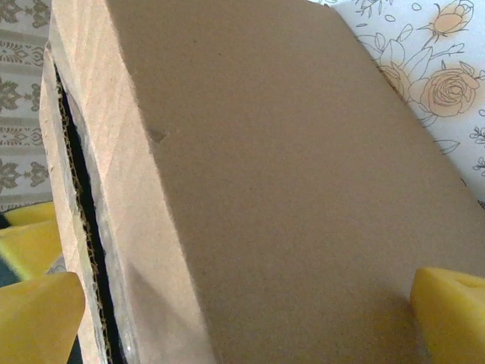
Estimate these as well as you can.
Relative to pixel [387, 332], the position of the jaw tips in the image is higher.
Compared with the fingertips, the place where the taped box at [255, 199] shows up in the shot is higher.
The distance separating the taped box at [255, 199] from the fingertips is 2.7 centimeters.
